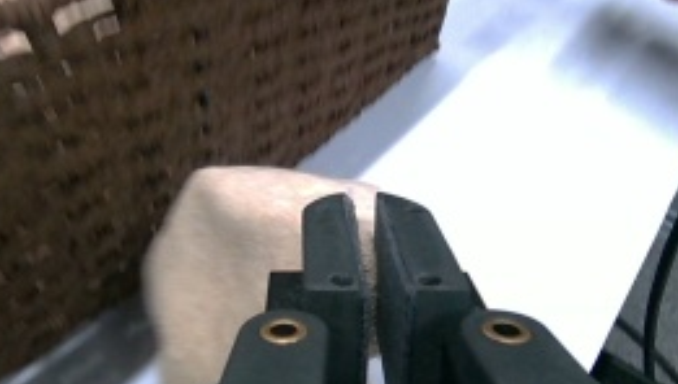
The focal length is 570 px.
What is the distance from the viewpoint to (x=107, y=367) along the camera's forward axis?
0.195 m

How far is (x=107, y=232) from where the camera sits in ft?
0.582

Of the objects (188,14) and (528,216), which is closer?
(188,14)

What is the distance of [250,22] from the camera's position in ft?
0.600

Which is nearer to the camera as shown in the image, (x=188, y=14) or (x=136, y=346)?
(x=188, y=14)

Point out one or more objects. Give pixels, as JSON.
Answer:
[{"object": "beige sock", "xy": [227, 250]}]

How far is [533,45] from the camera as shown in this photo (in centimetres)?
38.6

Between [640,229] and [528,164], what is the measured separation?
61 mm

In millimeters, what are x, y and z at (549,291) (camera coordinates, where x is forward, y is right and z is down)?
(247, 90, 43)

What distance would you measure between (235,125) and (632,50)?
12.30 inches

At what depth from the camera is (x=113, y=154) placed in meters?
0.160

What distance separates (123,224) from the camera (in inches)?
7.15

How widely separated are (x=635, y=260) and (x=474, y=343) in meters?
0.231

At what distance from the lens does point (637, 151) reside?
12.70 inches

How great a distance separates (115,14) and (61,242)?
0.070 metres

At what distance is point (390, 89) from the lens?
12.98 inches

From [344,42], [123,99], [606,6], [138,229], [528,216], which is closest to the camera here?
[123,99]

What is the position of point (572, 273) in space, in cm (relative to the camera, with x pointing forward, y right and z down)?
(25.6, 10.4, 3.7)
